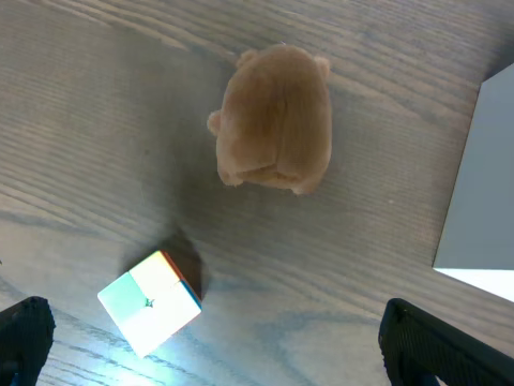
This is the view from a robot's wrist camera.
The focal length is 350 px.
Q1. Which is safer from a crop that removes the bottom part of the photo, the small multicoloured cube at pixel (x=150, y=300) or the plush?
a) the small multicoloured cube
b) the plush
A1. b

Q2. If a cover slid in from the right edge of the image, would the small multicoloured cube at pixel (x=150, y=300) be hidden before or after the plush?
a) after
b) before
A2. a

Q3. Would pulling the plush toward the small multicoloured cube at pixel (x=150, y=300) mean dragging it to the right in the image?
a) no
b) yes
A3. a

